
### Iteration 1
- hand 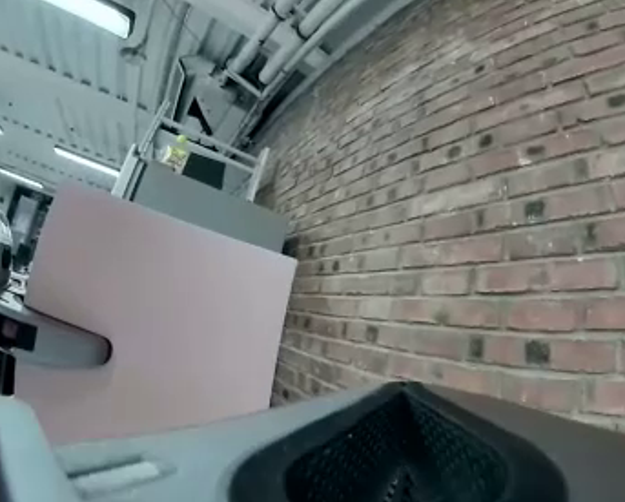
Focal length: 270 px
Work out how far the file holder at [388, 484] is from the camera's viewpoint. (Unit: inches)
3 inches.
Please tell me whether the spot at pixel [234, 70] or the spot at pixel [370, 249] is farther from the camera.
The spot at pixel [234, 70].

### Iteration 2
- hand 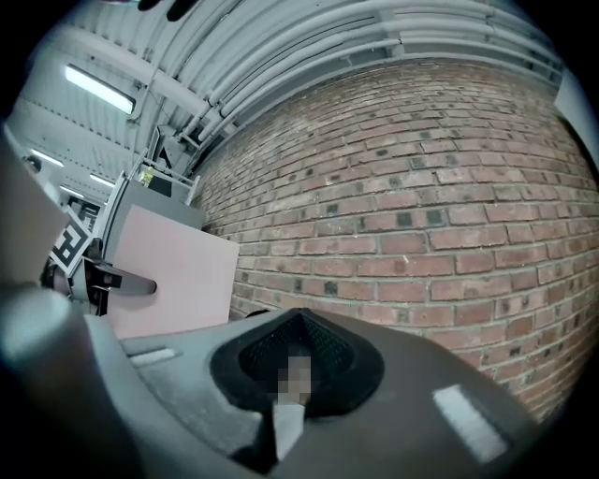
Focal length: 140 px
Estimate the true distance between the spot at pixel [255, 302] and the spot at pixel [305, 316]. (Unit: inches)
19 inches.
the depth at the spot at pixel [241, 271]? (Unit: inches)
23 inches.
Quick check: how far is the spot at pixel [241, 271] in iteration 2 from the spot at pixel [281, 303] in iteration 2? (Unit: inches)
10 inches.
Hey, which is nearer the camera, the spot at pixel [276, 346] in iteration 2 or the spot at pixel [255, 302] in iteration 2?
The spot at pixel [276, 346] in iteration 2.
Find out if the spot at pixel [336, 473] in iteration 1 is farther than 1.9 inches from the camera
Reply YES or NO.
YES.
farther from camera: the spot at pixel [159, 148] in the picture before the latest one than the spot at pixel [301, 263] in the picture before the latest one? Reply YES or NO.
YES.
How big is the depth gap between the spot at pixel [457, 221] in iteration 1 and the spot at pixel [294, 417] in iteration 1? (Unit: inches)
16 inches.
